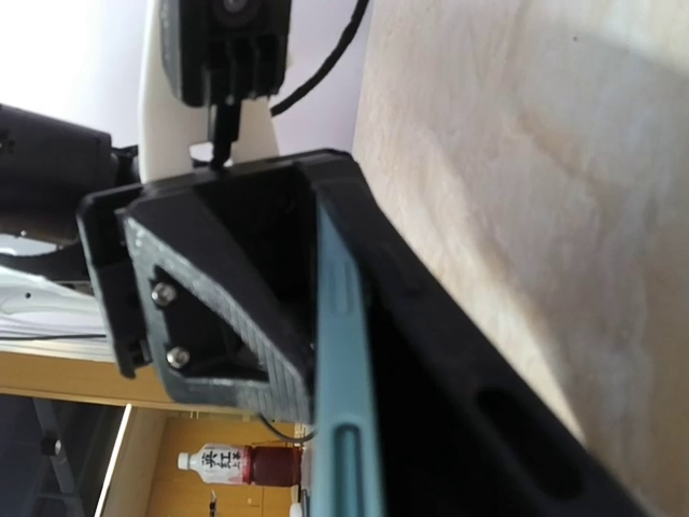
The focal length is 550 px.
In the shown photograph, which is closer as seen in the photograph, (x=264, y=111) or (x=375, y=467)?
(x=375, y=467)

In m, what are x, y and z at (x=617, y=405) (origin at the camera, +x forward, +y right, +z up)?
(0.120, 0.066, -0.035)

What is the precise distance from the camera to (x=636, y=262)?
0.387ft

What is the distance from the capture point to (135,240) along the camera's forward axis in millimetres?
146

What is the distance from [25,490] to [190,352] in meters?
4.729

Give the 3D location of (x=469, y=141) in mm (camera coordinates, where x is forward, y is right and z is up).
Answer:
(239, 58, 52)

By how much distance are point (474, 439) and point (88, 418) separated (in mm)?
5492

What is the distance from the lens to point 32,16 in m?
0.570

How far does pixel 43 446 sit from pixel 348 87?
441.9 cm

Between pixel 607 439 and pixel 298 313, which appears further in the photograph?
pixel 298 313

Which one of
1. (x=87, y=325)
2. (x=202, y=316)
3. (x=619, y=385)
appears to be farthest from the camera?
(x=87, y=325)

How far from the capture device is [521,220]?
7.17 inches

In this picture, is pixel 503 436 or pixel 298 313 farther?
pixel 298 313

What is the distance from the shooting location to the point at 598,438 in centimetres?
12.6

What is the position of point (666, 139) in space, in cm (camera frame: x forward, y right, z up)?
(10.9, 7.2, 2.6)

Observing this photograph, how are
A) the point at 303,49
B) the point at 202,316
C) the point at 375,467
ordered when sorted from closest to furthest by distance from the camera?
the point at 375,467 < the point at 202,316 < the point at 303,49

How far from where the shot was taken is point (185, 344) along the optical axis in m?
0.158

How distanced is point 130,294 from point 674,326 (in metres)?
0.158

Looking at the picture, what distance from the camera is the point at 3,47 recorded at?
1.912 ft

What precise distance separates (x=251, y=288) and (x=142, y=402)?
5.621 feet

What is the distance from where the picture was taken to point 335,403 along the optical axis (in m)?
0.069

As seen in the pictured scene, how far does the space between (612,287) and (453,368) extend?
0.246ft

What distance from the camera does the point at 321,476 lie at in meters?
0.059
